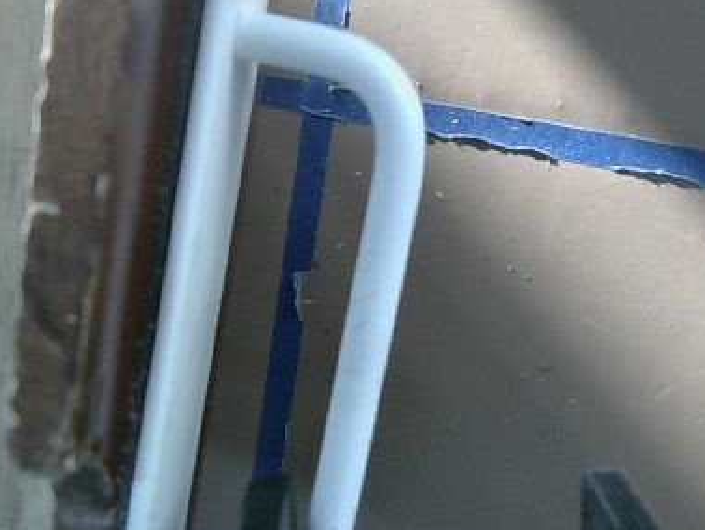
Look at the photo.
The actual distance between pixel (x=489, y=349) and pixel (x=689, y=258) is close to 0.06 m.
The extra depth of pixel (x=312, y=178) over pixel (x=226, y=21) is 0.15 m.
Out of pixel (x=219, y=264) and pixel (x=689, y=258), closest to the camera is pixel (x=219, y=264).
